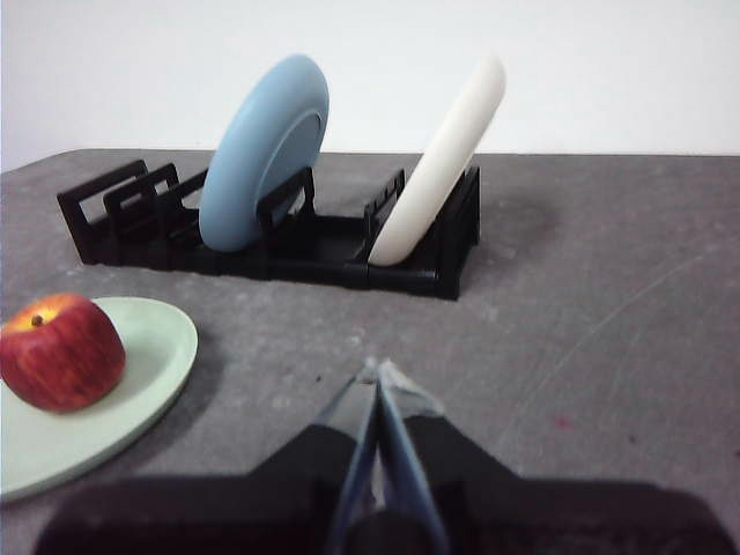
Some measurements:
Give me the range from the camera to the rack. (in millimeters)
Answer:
530 mm
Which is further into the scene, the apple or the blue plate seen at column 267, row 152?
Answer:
The blue plate
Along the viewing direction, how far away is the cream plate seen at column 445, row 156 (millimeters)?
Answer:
353 mm
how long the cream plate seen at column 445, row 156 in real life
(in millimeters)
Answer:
172 mm
